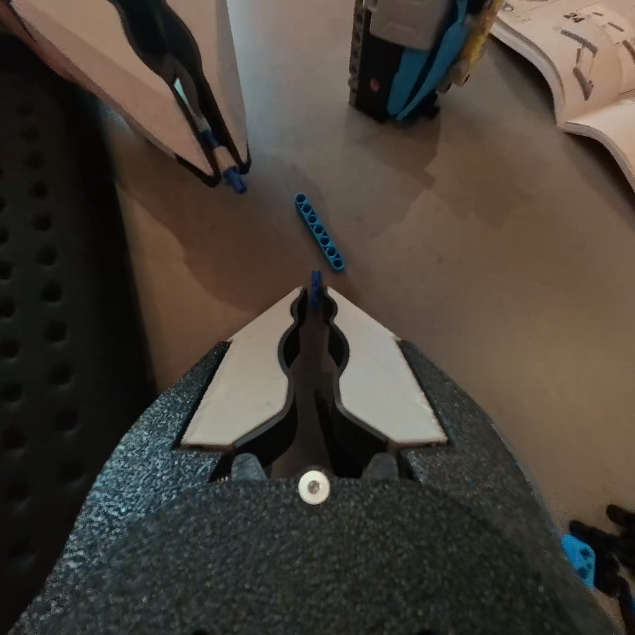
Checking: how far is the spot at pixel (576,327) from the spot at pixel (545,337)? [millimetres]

19 millimeters

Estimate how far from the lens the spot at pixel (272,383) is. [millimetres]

79 millimeters

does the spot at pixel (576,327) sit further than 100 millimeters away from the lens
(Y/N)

Y

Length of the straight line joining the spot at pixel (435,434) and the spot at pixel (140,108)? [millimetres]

131 millimeters

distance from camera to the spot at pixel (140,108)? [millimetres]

87 millimeters

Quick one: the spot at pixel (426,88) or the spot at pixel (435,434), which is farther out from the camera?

The spot at pixel (426,88)

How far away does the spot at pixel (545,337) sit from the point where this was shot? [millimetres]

147 millimeters

